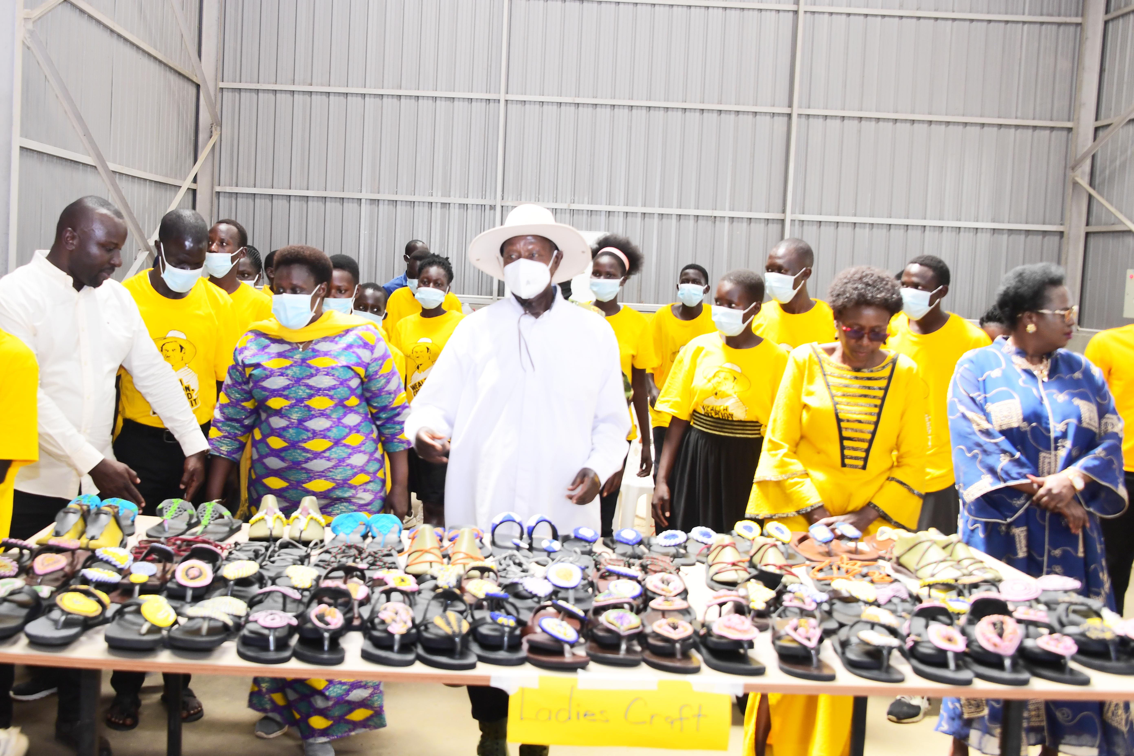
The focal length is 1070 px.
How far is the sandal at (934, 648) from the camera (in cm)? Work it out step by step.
Endpoints: (938, 603), (939, 682)
Physical size ≈ 16.2 cm
Apparent size = √((939 − 938)² + (682 − 603)²) = 79 px
Depth = focal length × physical size / apparent size = 1070 × 16.2 / 79 = 219.4 cm
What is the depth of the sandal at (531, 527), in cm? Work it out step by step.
Endpoints: (543, 514), (543, 551)
Physical size ≈ 10.2 cm
Apparent size = 551 − 514 = 37 px
Depth = focal length × physical size / apparent size = 1070 × 10.2 / 37 = 295.0 cm
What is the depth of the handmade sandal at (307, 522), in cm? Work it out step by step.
Endpoints: (306, 496), (307, 542)
Physical size ≈ 13.7 cm
Apparent size = √((307 − 306)² + (542 − 496)²) = 46 px
Depth = focal length × physical size / apparent size = 1070 × 13.7 / 46 = 318.7 cm
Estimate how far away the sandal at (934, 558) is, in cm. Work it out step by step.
Endpoints: (908, 534), (951, 579)
Physical size ≈ 17.6 cm
Apparent size = √((951 − 908)² + (579 − 534)²) = 62 px
Depth = focal length × physical size / apparent size = 1070 × 17.6 / 62 = 303.7 cm
